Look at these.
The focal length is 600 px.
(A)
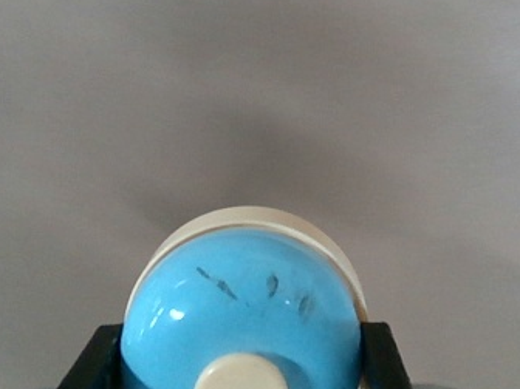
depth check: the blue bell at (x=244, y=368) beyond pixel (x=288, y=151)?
no

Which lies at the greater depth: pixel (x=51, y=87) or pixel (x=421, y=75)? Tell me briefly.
My answer is pixel (x=51, y=87).

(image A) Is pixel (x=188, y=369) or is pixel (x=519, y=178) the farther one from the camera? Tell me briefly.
Looks like pixel (x=519, y=178).

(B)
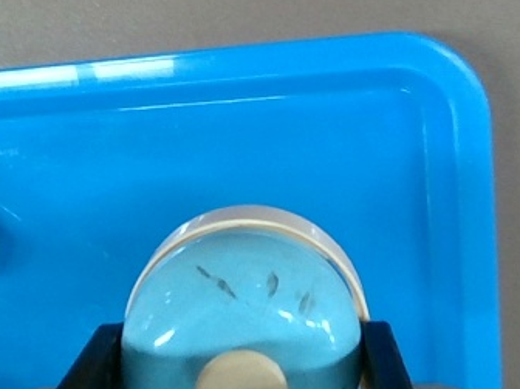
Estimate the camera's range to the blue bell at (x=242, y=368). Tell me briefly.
Depth: 12.9 centimeters.

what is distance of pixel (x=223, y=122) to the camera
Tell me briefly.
Roughly 27.5 centimeters from the viewpoint.

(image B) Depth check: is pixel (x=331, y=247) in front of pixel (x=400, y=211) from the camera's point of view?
yes

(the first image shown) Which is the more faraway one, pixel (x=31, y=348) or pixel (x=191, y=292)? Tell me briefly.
Looks like pixel (x=31, y=348).

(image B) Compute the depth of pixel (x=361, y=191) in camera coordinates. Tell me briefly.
Pixel (x=361, y=191) sits about 26.9 centimeters away.

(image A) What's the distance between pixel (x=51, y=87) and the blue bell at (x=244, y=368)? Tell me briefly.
I get 21.0 centimeters.

